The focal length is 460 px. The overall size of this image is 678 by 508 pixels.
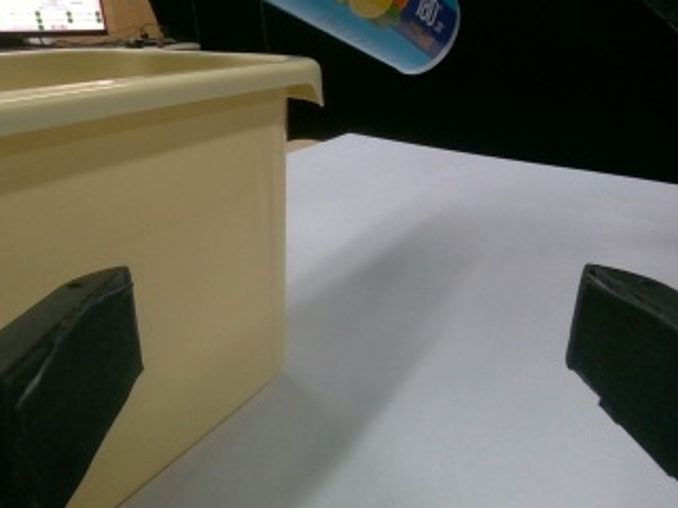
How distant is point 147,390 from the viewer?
167 millimetres

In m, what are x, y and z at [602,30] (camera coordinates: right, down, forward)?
(0.415, -0.353, 0.751)

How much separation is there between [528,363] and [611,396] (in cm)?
19.1

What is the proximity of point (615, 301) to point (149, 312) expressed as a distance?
0.137 meters

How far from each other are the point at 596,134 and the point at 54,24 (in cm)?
170.8

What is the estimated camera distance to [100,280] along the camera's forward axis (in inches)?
3.21

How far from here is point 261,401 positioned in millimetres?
227

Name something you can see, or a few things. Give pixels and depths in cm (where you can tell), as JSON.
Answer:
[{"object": "white counter", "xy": [452, 278], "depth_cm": 34.1}, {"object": "lit monitor", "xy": [7, 15]}]

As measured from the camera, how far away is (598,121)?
791 mm

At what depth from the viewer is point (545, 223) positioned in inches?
17.00

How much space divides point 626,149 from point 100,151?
33.60 inches

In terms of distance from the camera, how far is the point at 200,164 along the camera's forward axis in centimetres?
15.6

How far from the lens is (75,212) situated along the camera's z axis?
4.84 inches

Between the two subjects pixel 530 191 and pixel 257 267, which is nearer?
pixel 257 267

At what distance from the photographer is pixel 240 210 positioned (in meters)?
0.180

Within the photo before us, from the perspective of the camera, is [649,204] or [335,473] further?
[649,204]

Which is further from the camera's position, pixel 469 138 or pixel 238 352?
pixel 469 138

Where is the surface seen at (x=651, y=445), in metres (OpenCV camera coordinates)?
(0.049, 0.030, 0.075)
